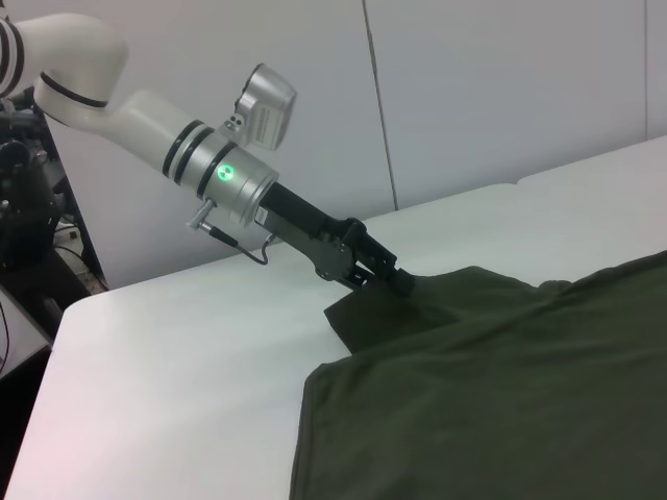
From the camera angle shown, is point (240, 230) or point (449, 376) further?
point (240, 230)

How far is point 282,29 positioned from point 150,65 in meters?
0.161

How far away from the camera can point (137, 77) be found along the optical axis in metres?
0.744

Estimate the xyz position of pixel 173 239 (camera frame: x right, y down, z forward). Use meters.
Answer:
(-0.218, -0.017, 0.832)

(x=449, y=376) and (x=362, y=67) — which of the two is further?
(x=362, y=67)

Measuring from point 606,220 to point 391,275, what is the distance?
0.278 metres

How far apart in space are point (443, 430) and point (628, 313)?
0.197m

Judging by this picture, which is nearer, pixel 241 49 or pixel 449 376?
pixel 449 376

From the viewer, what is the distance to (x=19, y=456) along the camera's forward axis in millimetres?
503

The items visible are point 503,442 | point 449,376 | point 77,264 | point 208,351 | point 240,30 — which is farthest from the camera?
point 77,264

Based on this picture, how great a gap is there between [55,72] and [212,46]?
0.949ft

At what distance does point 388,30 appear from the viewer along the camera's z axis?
2.583ft

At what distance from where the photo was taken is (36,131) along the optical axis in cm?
142.1

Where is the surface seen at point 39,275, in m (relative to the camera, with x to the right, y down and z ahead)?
(-0.841, 0.067, 1.785)

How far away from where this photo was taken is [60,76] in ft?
1.606

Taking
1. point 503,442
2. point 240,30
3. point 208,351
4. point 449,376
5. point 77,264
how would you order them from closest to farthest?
1. point 503,442
2. point 449,376
3. point 208,351
4. point 240,30
5. point 77,264

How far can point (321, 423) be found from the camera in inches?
18.16

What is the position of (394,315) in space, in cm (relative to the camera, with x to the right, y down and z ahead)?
(5.1, 5.9, 58.8)

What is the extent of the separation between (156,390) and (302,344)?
133 mm

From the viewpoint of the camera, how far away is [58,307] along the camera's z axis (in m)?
1.861

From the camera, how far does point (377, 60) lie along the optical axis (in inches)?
31.44

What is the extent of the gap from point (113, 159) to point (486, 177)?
1.646ft

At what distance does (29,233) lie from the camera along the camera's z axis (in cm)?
156.2
